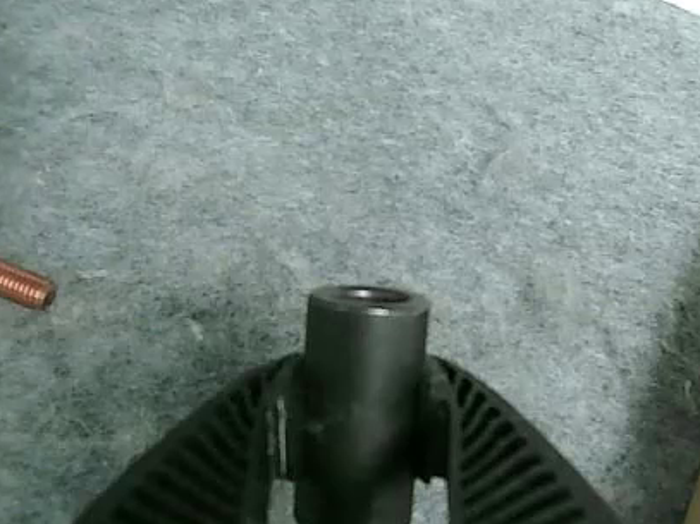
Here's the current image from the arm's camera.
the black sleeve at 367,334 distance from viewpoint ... 4.7 inches
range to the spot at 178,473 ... 3.7 inches
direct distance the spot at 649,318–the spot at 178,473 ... 7.7 inches
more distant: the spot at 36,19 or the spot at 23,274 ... the spot at 36,19
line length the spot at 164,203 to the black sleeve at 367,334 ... 5.8 inches
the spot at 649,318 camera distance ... 9.8 inches
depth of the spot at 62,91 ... 10.9 inches
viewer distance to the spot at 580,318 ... 9.6 inches
